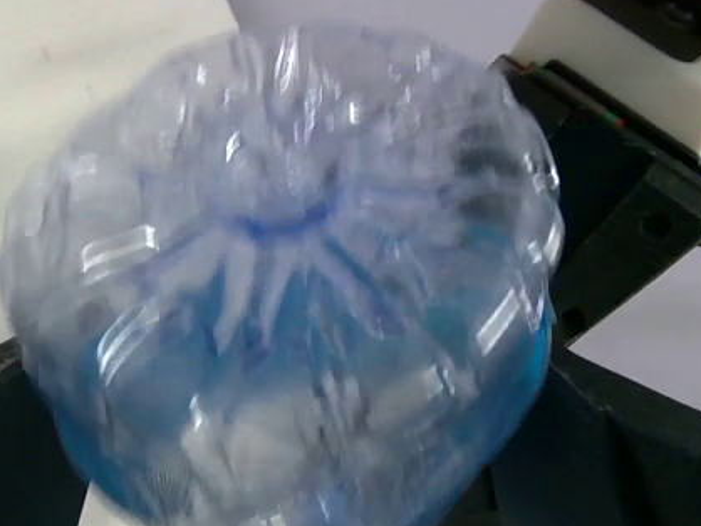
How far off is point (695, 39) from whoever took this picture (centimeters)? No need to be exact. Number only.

15

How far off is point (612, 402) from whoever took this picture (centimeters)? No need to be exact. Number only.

9

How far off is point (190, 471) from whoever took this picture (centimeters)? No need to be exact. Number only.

8

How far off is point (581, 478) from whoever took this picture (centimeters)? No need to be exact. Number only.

9

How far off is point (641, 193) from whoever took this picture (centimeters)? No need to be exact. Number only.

16

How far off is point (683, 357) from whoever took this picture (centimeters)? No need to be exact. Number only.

76

